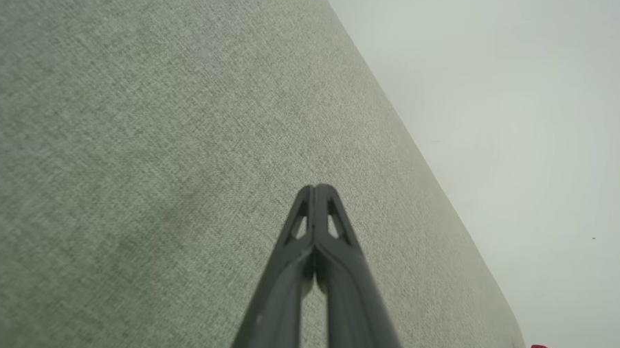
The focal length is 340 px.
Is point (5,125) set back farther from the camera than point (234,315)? No.
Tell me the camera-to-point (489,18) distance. 47.4 centimetres.
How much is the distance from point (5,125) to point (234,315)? 10.0 centimetres or so.
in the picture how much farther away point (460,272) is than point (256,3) Close to 14.7 centimetres.
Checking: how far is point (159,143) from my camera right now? Maybe 12.8 centimetres.
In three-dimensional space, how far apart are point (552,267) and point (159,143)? The distance is about 86.6 centimetres.
